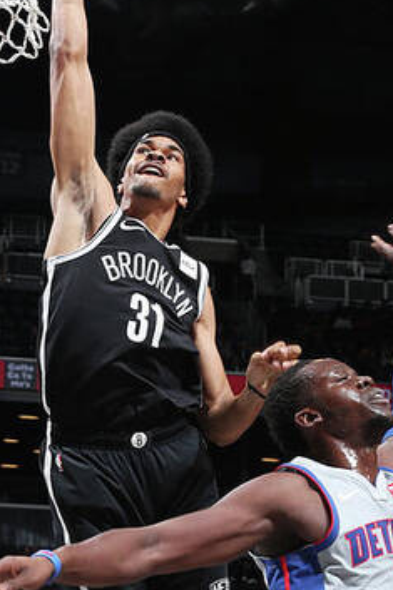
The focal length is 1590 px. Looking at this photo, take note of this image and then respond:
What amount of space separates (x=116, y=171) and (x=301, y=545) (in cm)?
139

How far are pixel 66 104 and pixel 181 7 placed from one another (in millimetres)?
28369

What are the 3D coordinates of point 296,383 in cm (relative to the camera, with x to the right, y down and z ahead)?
(28, 25, 443)

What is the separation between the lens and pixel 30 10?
520 centimetres

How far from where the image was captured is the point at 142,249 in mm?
4454

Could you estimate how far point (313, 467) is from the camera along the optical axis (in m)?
4.26

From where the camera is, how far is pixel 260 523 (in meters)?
3.99

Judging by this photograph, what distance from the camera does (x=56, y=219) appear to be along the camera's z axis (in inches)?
178

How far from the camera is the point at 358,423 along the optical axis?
4.41m

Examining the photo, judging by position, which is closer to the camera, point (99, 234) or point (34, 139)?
point (99, 234)

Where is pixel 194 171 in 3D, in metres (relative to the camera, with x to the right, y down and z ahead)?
(-0.01, -0.37, 4.81)

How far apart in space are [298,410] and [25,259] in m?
28.0

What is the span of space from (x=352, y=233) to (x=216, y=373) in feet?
104

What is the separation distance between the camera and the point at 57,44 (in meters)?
4.55

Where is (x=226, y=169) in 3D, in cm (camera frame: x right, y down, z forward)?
(66, -277, 3586)

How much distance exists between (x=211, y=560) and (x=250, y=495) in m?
0.24

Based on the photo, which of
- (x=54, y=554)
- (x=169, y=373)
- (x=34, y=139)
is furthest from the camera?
(x=34, y=139)

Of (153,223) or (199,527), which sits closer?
(199,527)

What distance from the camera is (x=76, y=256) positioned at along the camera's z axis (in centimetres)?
436

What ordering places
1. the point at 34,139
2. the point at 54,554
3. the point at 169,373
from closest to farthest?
1. the point at 54,554
2. the point at 169,373
3. the point at 34,139

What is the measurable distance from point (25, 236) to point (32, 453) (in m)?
4.61

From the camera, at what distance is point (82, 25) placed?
4.57m
